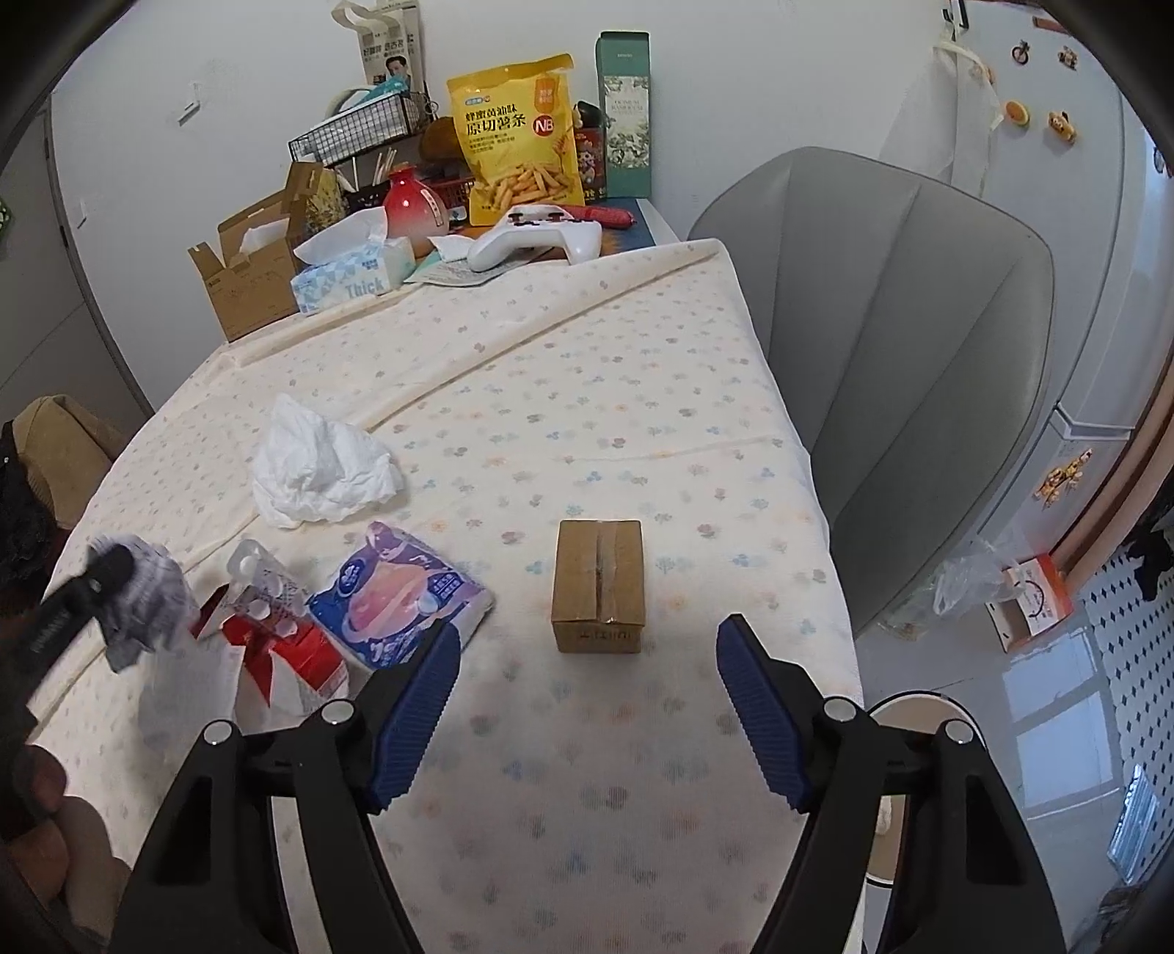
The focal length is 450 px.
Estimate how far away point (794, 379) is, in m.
0.518
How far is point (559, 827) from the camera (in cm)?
12.3
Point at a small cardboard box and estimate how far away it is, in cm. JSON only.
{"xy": [598, 584], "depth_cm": 15.6}
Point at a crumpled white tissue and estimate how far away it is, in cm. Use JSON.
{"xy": [316, 463], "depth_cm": 19.7}
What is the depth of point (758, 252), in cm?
47.1
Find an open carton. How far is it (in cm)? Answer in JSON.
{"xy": [250, 271], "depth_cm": 41.7}
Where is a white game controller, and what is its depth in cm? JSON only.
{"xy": [536, 234], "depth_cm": 42.5}
